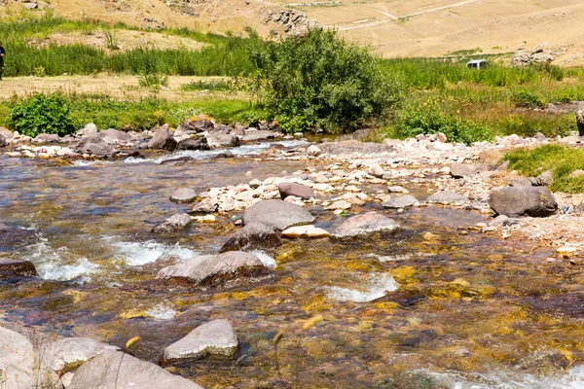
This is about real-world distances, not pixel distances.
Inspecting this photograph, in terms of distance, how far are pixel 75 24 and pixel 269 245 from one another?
41429 mm

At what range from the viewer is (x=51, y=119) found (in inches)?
773

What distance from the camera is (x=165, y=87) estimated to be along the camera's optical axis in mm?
28078

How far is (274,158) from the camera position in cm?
1645

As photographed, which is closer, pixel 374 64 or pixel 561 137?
pixel 561 137

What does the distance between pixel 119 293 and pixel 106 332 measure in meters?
1.06

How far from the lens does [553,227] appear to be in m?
8.09

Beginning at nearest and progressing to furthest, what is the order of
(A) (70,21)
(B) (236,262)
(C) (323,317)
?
(C) (323,317)
(B) (236,262)
(A) (70,21)

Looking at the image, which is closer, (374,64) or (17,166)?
(17,166)

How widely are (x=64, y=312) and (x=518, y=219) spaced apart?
637cm

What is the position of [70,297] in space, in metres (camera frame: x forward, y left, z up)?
(6.47, 2.49, -1.15)

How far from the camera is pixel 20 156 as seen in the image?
645 inches

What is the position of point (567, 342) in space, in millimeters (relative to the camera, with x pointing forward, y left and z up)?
(5020, -2406, -1294)

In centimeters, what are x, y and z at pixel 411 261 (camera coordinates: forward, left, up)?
(732, -152, -85)

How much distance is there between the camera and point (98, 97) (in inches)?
950

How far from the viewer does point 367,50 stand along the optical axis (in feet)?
69.6

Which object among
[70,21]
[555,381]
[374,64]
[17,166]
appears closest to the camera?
[555,381]

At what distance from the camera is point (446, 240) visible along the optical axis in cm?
808

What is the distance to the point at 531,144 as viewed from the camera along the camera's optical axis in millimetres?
14320

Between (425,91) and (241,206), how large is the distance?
19.3 m

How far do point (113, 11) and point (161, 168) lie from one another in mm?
51402

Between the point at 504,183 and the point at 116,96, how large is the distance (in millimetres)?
18401

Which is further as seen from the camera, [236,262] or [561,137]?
[561,137]
